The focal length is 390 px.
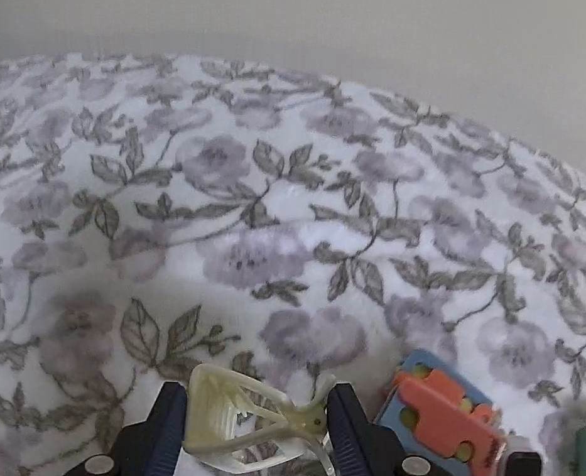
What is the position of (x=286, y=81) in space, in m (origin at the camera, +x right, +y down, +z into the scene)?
(-0.004, -0.183, 0.427)

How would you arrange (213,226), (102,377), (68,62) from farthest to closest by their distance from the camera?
(68,62), (213,226), (102,377)

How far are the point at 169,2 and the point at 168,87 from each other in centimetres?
13.7

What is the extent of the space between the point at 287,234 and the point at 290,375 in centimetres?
10.2

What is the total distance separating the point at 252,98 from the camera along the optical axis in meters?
0.400

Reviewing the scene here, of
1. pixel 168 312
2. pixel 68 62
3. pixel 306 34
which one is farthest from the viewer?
pixel 68 62

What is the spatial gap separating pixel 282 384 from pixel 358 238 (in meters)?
0.125

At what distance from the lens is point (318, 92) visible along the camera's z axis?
41.6 centimetres

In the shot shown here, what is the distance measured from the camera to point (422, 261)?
11.12 inches

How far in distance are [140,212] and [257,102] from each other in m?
0.182

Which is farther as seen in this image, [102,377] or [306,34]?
[306,34]

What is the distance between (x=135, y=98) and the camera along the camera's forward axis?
15.51 inches

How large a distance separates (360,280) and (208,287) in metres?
0.105

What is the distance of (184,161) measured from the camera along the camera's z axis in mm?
331

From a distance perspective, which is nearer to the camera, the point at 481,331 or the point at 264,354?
the point at 264,354

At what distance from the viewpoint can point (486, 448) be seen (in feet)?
0.526

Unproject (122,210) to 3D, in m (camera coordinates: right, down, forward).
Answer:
(-0.137, -0.025, 0.291)

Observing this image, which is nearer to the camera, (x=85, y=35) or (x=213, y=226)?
(x=213, y=226)

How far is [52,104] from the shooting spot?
39.0 centimetres

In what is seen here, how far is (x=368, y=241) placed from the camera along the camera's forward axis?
290 mm

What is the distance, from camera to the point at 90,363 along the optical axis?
211mm

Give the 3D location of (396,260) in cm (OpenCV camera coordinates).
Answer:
(7.7, 1.6, 28.0)

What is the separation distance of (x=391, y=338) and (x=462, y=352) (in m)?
0.054
